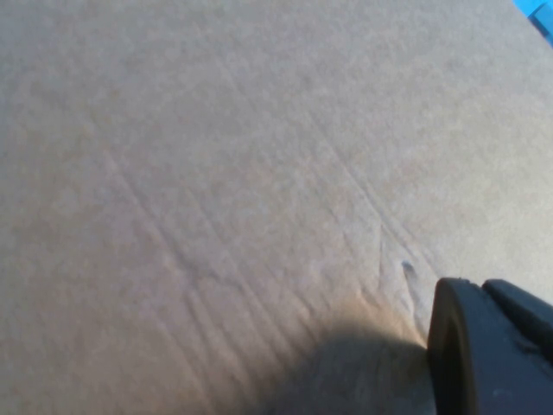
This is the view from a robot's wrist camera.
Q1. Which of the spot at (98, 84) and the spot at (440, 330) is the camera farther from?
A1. the spot at (98, 84)

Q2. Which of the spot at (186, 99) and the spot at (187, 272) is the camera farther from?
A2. the spot at (186, 99)

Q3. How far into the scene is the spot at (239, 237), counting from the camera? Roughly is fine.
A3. 156 mm

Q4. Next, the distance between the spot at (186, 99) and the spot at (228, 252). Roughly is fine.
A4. 56 mm

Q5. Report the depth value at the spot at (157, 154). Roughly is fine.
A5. 160 mm

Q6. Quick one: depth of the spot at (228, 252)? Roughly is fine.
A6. 152 mm

